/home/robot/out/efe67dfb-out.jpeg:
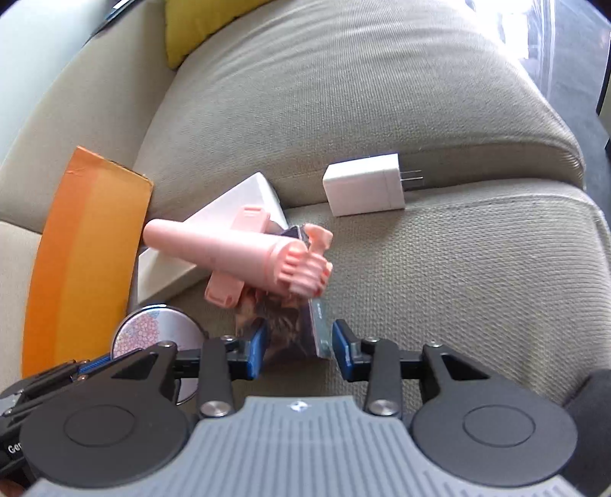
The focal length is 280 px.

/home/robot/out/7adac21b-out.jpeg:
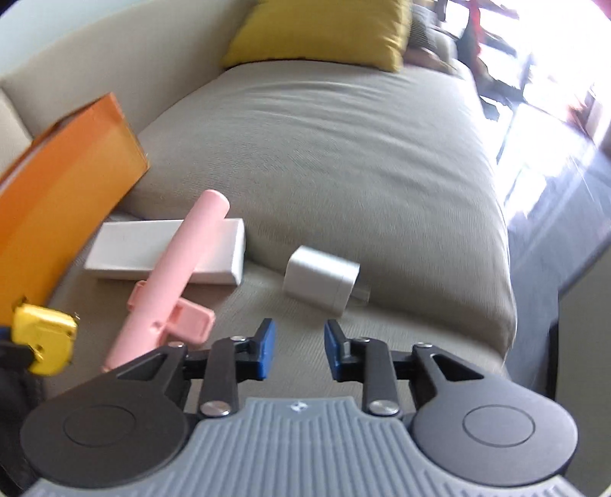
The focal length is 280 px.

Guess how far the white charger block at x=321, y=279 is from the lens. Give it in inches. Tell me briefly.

I'd estimate 7.6 inches.

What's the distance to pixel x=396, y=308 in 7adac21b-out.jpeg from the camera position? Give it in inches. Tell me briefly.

Around 8.0 inches.

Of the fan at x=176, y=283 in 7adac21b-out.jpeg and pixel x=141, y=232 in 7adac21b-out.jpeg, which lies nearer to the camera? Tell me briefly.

The nearer one is the fan at x=176, y=283 in 7adac21b-out.jpeg.

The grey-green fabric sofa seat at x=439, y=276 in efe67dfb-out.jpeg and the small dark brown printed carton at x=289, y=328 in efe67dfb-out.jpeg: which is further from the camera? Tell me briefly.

The farther one is the grey-green fabric sofa seat.

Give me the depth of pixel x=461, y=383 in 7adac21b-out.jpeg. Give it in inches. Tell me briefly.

Depth: 2.3 inches.

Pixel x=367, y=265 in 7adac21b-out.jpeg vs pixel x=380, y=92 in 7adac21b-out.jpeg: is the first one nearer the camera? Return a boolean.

true

